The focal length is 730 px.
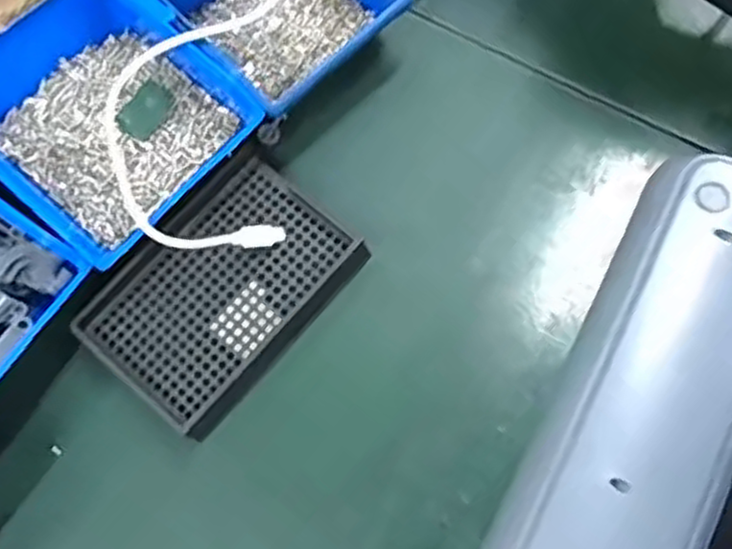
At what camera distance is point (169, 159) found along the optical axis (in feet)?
1.402

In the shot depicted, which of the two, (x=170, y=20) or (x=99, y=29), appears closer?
(x=170, y=20)

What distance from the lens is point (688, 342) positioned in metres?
0.294

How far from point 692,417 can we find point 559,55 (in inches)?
9.51

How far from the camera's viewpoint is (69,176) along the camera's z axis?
0.431 metres

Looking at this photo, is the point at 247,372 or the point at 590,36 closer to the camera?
the point at 247,372

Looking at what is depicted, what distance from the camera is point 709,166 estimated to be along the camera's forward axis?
314mm

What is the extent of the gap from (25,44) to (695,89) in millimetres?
383

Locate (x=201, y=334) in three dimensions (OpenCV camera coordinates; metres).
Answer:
(-0.085, 0.033, 0.402)

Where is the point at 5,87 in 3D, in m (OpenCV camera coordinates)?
(-0.197, -0.103, 0.440)

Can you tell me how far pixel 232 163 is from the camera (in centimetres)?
42.7

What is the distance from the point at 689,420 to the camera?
286mm

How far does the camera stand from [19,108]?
442 mm

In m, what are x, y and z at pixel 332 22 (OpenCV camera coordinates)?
(-0.018, -0.150, 0.451)

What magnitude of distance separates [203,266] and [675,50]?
1.008 feet

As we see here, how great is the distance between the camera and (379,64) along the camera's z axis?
0.446 metres

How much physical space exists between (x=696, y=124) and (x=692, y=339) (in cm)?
17.3

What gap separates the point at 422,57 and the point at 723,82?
0.595 feet

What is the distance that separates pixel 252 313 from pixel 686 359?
22.3cm

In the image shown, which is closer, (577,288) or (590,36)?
(577,288)

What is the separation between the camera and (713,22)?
1.415ft
